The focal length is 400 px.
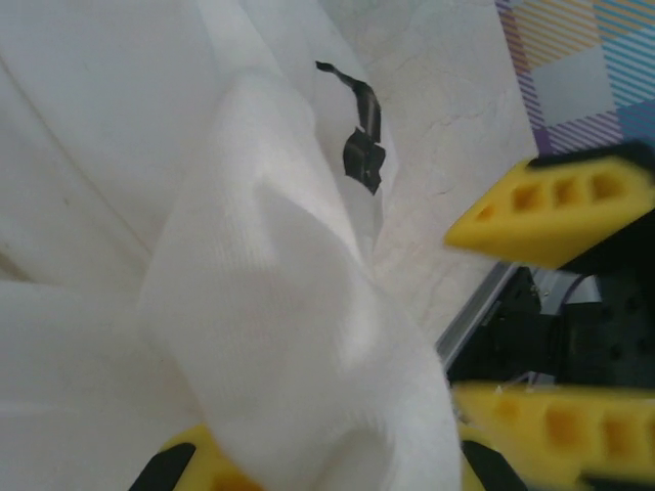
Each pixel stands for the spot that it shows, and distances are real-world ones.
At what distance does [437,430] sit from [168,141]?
22.3 cm

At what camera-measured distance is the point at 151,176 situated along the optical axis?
0.23 meters

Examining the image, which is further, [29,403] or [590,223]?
[29,403]

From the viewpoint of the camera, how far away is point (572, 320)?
370mm

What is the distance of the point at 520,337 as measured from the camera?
0.41 meters

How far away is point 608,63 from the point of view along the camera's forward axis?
1.673 feet

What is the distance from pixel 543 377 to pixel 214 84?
18.22 inches

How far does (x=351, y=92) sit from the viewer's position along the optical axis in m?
0.30

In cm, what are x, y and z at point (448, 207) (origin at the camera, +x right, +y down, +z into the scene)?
(13.0, -4.1, 41.2)

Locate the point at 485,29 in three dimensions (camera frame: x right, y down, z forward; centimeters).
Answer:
(19.4, -25.8, 47.2)

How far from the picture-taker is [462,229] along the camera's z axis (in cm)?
14.2

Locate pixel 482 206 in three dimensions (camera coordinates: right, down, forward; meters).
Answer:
(0.056, -0.014, 0.141)

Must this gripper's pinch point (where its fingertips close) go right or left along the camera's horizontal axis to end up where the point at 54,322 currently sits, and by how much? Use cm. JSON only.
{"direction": "left", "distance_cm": 13.3}

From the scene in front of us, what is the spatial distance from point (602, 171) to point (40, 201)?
0.24 metres

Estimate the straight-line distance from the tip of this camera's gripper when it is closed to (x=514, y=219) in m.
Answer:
0.09

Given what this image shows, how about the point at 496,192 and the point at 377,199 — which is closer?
the point at 496,192

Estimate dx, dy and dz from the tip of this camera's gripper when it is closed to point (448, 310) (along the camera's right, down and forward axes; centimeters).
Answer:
(12.8, 2.9, 31.3)

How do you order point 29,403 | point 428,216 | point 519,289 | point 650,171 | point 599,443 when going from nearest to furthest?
point 599,443
point 650,171
point 29,403
point 428,216
point 519,289

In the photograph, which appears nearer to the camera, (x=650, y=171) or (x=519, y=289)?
(x=650, y=171)

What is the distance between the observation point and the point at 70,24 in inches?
8.13

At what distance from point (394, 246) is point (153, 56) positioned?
233 mm

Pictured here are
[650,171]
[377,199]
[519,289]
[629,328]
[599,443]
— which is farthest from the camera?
[519,289]

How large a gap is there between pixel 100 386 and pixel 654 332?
0.821 ft

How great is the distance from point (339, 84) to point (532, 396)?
244 mm

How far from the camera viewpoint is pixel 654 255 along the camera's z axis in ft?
0.49

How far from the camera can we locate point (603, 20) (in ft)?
1.61

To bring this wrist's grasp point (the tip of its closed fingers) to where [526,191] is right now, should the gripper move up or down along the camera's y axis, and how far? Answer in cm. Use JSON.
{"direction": "up", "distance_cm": 5.4}
